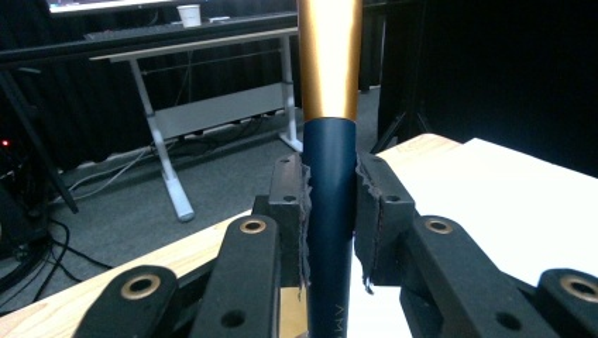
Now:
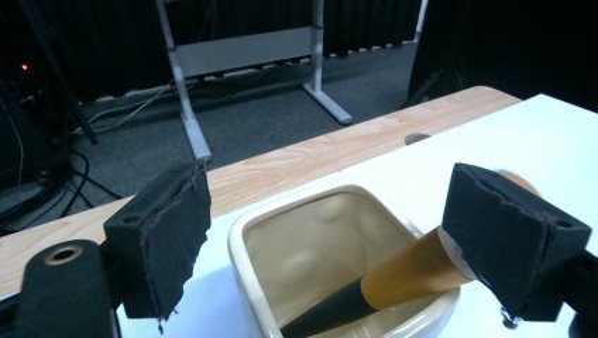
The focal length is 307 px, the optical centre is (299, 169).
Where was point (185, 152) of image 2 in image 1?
[167, 211]
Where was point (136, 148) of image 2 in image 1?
[118, 212]
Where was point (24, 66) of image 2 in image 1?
[5, 142]
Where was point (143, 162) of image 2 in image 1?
[125, 226]
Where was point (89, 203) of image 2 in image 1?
[69, 274]
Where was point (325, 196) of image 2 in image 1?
hidden
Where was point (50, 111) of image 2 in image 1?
[29, 184]
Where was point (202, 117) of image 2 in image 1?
[183, 175]
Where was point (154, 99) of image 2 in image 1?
[136, 161]
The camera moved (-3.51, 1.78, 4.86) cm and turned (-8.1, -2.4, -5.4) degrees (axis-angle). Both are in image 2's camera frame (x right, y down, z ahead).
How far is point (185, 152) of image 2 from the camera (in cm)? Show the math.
Match in image 1: (167, 211)
Lens distortion: small
With the camera's turn undone = (167, 211) rotated by (8.1, 2.4, 5.4) degrees = (182, 155)
Disparity in x = 182 - 185 = -3 px, too small to triangulate
Estimated depth ~ 144.0 cm
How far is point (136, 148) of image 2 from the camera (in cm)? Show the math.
Match in image 1: (118, 212)
Lens distortion: small
With the camera's turn undone = (118, 212) rotated by (8.1, 2.4, 5.4) degrees = (135, 152)
Disparity in y = 152 - 148 = 4 px, too small to triangulate
Estimated depth ~ 146.8 cm
